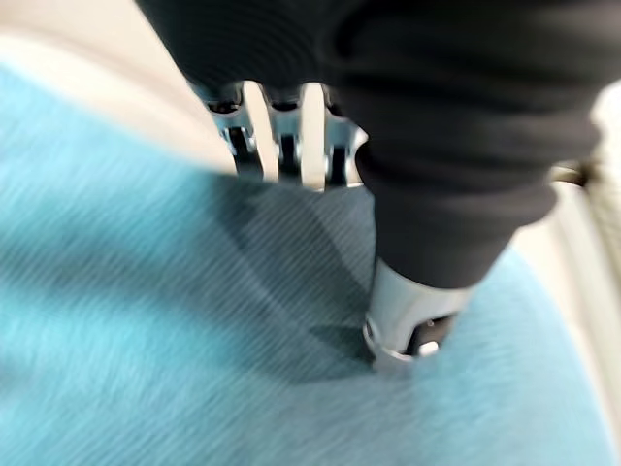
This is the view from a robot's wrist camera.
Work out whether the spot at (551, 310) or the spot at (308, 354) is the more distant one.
the spot at (551, 310)
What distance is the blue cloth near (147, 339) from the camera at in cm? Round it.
12cm
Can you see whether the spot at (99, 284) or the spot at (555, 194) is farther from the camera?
the spot at (99, 284)
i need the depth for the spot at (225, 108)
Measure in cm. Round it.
12cm
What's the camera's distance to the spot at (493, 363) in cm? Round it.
12cm
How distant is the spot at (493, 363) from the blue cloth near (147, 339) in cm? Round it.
14cm
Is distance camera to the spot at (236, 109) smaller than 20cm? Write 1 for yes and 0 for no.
1
